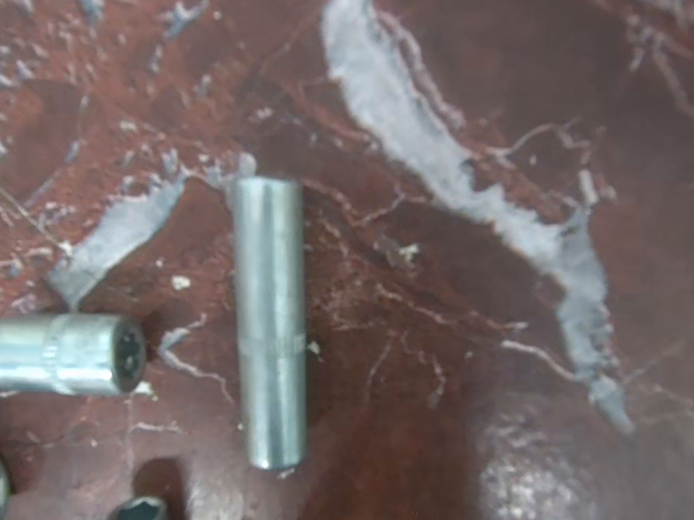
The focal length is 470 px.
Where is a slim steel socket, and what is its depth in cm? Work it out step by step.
Location: (270, 254)
Endpoints: (267, 178), (274, 469)
Apparent size = √((274 − 267)² + (469 − 178)²) = 291 px
Actual size ≈ 4.7 cm
Distance = focal length × actual size ÷ apparent size = 470 × 4.7 ÷ 291 = 7.6 cm
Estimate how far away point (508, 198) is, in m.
0.08
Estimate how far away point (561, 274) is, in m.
0.08
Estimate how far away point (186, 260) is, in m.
0.09
